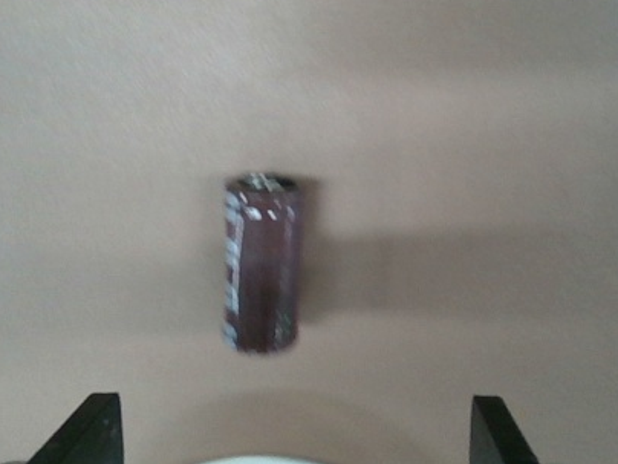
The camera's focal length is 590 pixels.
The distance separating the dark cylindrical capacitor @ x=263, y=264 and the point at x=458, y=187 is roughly 7.7 cm.
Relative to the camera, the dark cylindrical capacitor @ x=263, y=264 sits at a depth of 21.2 cm.
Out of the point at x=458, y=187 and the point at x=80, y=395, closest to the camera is the point at x=458, y=187.
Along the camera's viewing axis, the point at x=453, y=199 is 22.1 cm out.
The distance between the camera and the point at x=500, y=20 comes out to 20.0 cm.
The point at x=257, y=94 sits 21.8 cm from the camera.
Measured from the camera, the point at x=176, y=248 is 24.1 cm away.
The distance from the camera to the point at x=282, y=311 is 22.0 cm.
